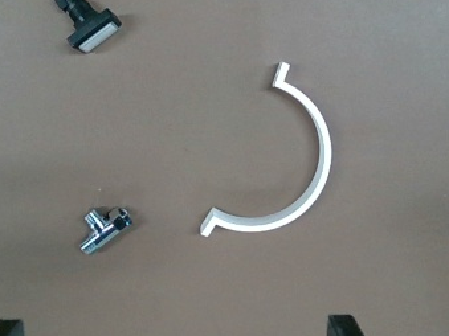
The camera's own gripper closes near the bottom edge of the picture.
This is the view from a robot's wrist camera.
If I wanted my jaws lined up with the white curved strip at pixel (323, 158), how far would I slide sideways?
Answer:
Right by 12.5 cm
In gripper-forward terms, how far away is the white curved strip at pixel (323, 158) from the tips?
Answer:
36.3 cm
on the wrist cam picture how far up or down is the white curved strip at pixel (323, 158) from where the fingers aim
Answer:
Up by 0.7 cm
